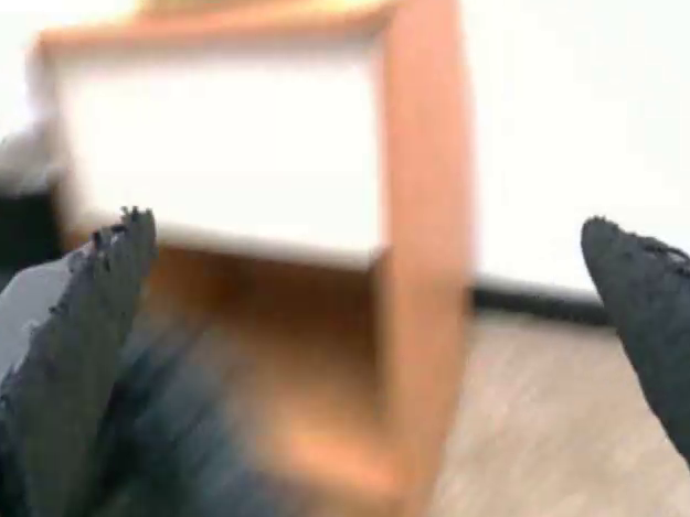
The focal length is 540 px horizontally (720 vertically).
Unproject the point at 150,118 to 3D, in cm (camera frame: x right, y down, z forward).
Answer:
(-18.1, -9.8, 48.9)

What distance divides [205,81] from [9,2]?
1.095 feet

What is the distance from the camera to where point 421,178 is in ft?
1.798

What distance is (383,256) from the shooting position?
1.515 feet

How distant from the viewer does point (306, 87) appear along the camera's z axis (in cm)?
42.2

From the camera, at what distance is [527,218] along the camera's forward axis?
80.1cm

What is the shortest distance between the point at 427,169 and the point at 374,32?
19.3 cm

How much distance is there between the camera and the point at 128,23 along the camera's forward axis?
476mm

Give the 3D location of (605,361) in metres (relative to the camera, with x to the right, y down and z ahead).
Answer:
(0.380, 0.112, 0.796)

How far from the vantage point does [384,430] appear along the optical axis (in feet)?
2.079

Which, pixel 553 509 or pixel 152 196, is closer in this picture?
pixel 152 196

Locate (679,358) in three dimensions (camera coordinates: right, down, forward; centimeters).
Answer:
(5.9, 1.3, 9.6)

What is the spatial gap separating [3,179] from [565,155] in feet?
2.317

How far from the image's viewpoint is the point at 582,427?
71.0 cm

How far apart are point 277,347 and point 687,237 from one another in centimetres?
57.2

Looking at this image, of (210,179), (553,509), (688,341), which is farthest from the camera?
(553,509)

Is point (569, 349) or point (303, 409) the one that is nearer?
point (303, 409)

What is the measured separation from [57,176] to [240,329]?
1.105ft

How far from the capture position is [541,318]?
0.846 m

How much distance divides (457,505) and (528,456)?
0.111 metres

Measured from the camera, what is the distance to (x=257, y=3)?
47.7 centimetres

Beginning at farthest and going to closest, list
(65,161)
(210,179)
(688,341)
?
1. (65,161)
2. (210,179)
3. (688,341)

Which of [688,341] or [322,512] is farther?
[322,512]
